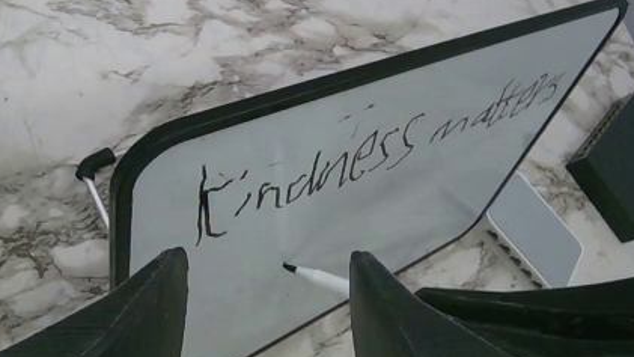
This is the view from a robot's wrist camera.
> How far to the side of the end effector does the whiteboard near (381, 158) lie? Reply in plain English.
The side-to-side move that centers the gripper on the whiteboard near (381, 158) is 46 millimetres to the right.
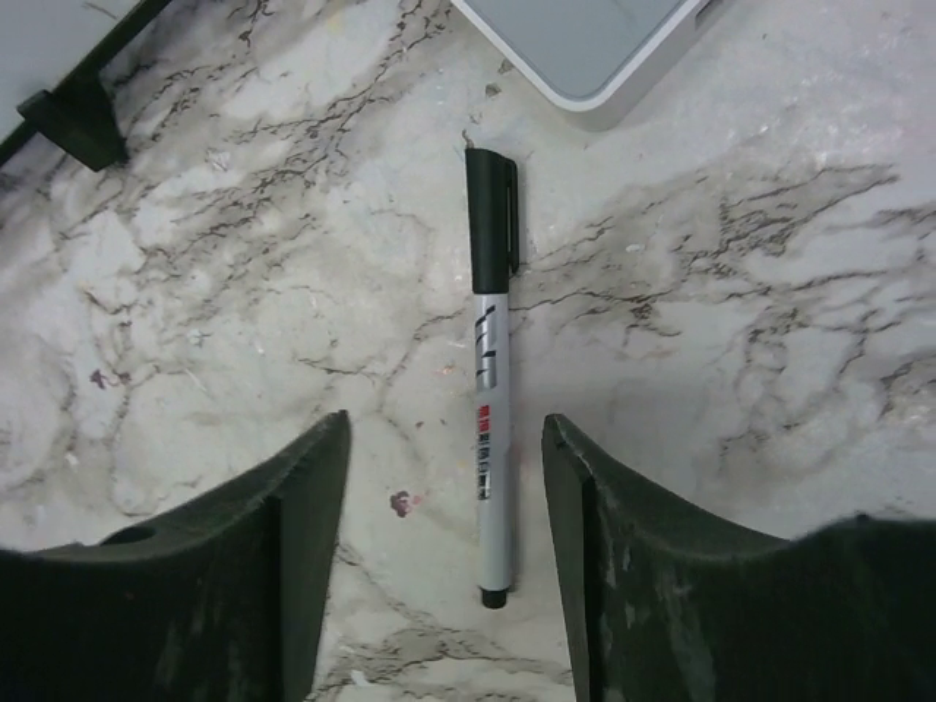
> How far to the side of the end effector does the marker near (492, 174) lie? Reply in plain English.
The side-to-side move that centers the gripper on the marker near (492, 174) is 12 millimetres to the right.
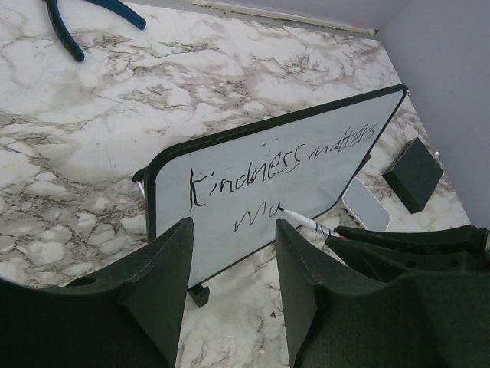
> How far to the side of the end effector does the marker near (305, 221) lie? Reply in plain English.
The side-to-side move that centers the gripper on the marker near (305, 221) is 67 millimetres to the right.
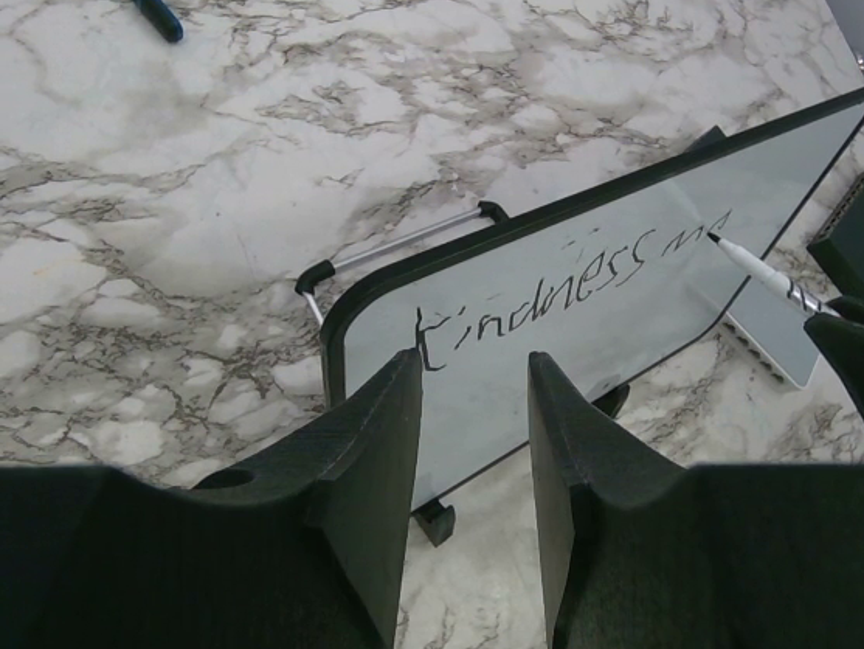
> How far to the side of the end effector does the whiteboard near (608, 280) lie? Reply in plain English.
The side-to-side move that centers the gripper on the whiteboard near (608, 280) is 52 millimetres to the right.
